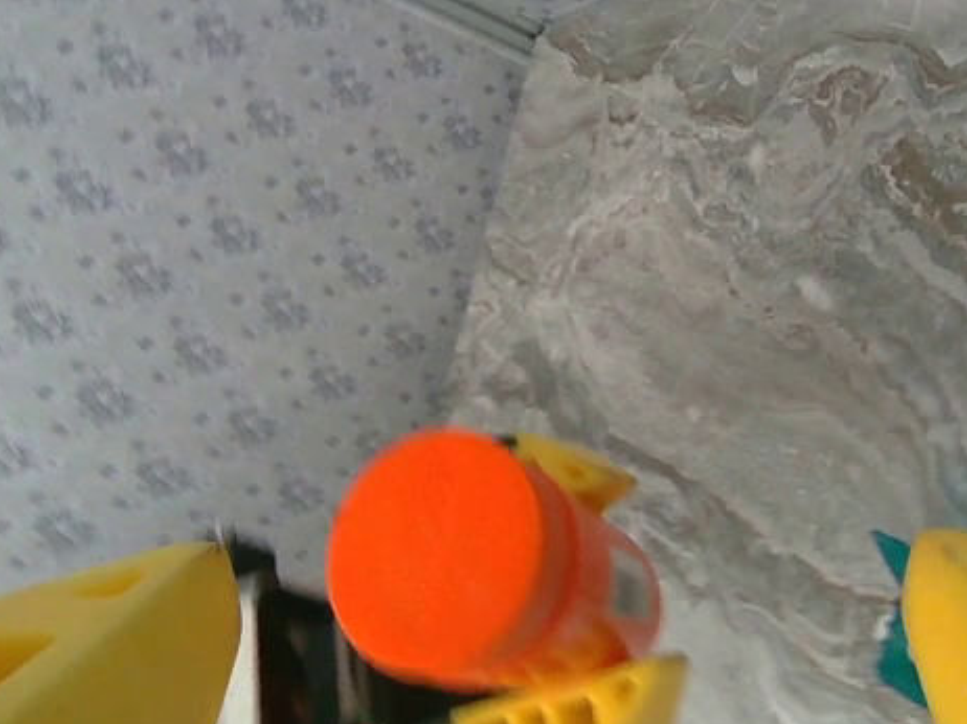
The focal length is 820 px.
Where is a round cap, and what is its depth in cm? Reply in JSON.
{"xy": [436, 557], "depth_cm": 16.7}
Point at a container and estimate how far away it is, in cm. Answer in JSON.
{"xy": [471, 578], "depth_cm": 16.4}
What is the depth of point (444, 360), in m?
0.890
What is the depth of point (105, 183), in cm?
71.4
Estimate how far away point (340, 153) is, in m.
0.823
